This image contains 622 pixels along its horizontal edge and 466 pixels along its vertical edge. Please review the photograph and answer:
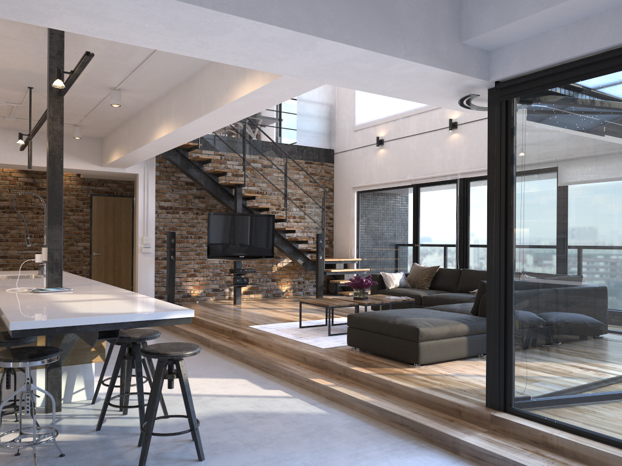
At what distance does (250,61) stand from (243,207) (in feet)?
21.3

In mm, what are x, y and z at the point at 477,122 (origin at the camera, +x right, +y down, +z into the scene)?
(2463, -1757, 7985)

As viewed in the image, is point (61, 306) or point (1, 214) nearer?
point (61, 306)

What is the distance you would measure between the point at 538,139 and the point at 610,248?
775 millimetres

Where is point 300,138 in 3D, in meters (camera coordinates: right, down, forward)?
(-0.20, -2.00, 10.50)

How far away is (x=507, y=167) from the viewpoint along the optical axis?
11.1 feet

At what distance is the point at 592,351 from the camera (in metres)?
2.93

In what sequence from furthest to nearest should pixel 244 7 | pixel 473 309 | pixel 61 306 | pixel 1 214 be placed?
1. pixel 1 214
2. pixel 473 309
3. pixel 61 306
4. pixel 244 7

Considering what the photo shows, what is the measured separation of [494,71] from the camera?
3278mm

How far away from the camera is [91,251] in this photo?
1011 cm

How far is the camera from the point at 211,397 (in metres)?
4.34

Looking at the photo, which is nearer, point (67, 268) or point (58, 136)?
point (58, 136)

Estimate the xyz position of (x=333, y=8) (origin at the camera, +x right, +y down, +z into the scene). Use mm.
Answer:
(113, -1154, 2663)

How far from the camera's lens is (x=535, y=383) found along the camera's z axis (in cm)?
322

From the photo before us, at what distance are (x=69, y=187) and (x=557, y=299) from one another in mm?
9071

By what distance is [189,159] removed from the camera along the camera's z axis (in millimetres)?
8758

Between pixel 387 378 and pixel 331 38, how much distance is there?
261cm

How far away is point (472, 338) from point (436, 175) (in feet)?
13.9

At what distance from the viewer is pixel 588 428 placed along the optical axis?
294 cm

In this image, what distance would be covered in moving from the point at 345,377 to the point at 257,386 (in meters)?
0.77

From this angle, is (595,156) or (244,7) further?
(595,156)

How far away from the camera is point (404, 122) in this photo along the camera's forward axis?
30.5ft

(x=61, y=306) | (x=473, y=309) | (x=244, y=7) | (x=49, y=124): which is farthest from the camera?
(x=473, y=309)
